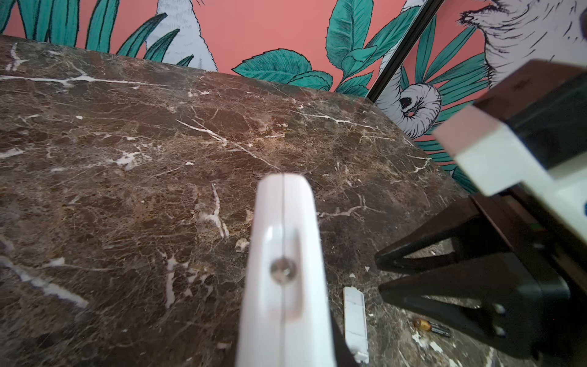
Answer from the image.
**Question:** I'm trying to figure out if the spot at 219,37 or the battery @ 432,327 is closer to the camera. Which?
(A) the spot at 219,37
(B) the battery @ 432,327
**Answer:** (B)

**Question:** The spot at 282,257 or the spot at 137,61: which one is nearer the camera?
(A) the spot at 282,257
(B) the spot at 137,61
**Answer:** (A)

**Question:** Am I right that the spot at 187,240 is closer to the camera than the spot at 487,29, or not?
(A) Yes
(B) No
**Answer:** (A)

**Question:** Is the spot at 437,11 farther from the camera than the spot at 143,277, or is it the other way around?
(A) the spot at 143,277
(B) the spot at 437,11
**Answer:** (B)

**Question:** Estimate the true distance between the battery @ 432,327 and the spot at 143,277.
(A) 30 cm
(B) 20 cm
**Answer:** (B)

